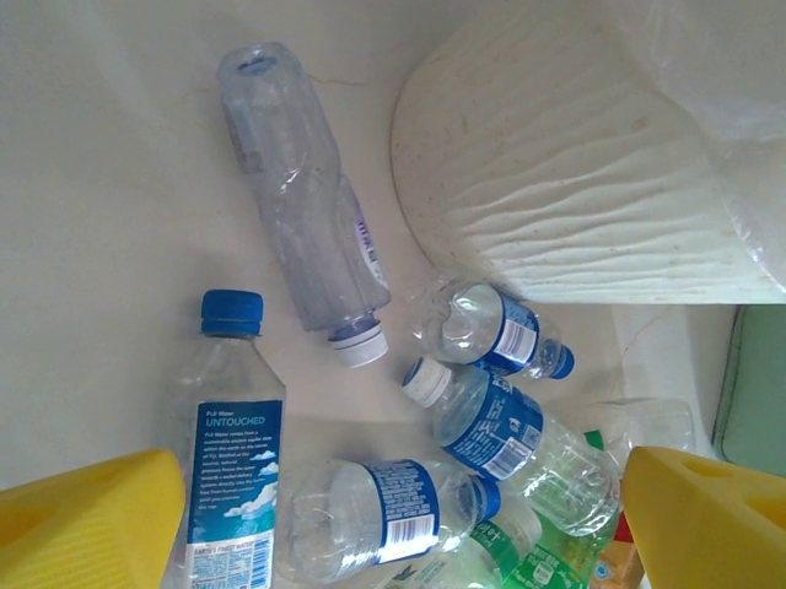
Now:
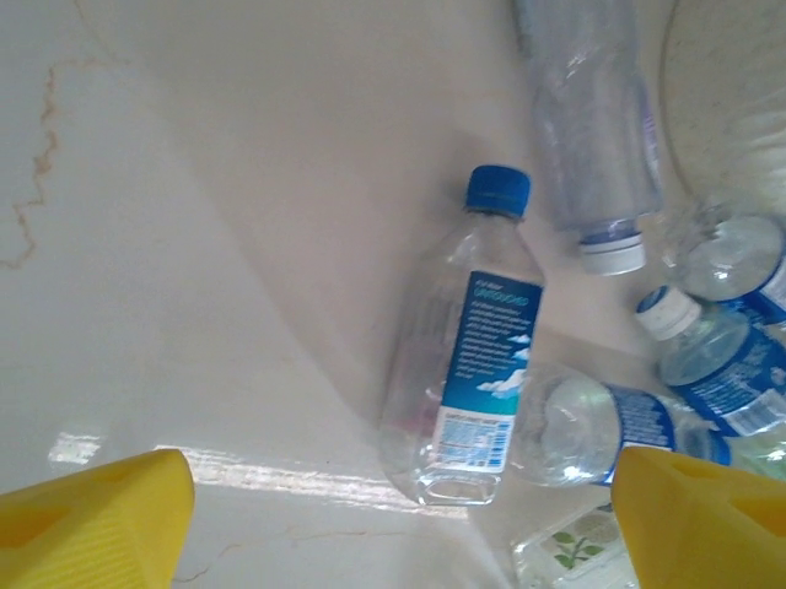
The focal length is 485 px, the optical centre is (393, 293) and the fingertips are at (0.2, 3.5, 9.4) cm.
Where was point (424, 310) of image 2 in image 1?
[170, 440]
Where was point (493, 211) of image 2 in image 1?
[225, 335]
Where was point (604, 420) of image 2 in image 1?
[365, 507]
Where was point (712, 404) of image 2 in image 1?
[472, 458]
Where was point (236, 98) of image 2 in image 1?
out of view
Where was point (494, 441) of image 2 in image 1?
[253, 561]
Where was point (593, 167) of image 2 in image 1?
[321, 273]
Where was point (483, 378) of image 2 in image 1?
[229, 504]
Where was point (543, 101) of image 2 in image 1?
[268, 215]
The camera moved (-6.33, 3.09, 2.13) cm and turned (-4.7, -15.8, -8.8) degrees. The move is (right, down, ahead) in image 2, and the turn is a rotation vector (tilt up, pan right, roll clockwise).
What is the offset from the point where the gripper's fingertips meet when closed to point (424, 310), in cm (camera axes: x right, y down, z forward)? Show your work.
Match in image 1: (170, 440)
Lens distortion: small
With the camera's turn undone = (170, 440) rotated by (4.7, 15.8, 8.8) degrees = (305, 365)
Parallax in x = 305 − 424 = -119 px
Pixels from centre = 305 − 393 = -88 px
Depth = (focal length × move right − pixels from centre × move ahead) / parallax = (485 × (-6.33) − (-88) × 2.13) / (-119) = (-3070.05 − (-187.44)) / (-119) = -2882.61 / (-119) = 24.2 cm
Right of the camera = (x − centre x) × depth / focal length = (424 − 393) × 24.2 / 485 = 1.5 cm
Down from the camera = (y − centre y) × depth / focal length = (310 − 293) × 24.2 / 485 = 0.8 cm
From the fingertips = (right, down, depth) − fingertips = (1.5, 0.8, 24.2) − (0.2, 3.5, 9.4) = (1.3, -2.7, 14.8) cm
Would closing now pinch that exact spot? no
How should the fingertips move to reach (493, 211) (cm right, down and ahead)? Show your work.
Match in image 1: (225, 335)
Lens distortion: small
With the camera's turn undone = (225, 335) rotated by (4.7, 15.8, 8.8) degrees = (364, 279)
Parallax in x = 364 − 493 = -129 px
Pixels from centre = 364 − 393 = -29 px
Depth = (focal length × move right − pixels from centre × move ahead) / parallax = (485 × (-6.33) − (-29) × 2.13) / (-129) = (-3070.05 − (-61.77)) / (-129) = -3008.28 / (-129) = 23.3 cm
Right of the camera = (x − centre x) × depth / focal length = (493 − 393) × 23.3 / 485 = 4.8 cm
Down from the camera = (y − centre y) × depth / focal length = (211 − 293) × 23.3 / 485 = -3.9 cm
From the fingertips = (right, down, depth) − fingertips = (4.8, -3.9, 23.3) − (0.2, 3.5, 9.4) = (4.6, -7.4, 13.9) cm
Would closing now pinch that exact spot? no
